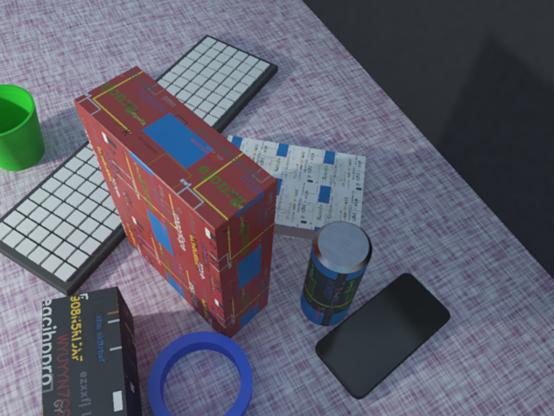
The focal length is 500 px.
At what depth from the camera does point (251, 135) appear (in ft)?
2.226

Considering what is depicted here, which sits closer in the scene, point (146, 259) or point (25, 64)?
point (146, 259)

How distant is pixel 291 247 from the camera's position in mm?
584

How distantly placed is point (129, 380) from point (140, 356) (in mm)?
69

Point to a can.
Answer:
(335,272)

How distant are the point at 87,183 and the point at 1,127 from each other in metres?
0.146

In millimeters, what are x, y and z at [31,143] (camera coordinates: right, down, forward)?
(-295, -78, 602)

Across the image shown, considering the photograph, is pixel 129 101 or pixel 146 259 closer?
pixel 129 101

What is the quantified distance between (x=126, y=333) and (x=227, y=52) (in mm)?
453

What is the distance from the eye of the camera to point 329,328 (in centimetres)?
53.1

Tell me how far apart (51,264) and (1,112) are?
22.3 cm

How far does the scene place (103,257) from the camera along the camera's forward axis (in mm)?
556

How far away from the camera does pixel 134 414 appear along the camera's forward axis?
1.421 ft

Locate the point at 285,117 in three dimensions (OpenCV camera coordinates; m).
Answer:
(0.013, -0.128, 0.700)

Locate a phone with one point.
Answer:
(381, 335)

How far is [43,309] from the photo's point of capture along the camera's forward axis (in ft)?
1.476

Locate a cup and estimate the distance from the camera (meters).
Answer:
(3,117), 0.629 meters

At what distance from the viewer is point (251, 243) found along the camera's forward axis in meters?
0.395

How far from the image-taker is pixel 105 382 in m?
0.417

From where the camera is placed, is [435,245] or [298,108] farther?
[298,108]
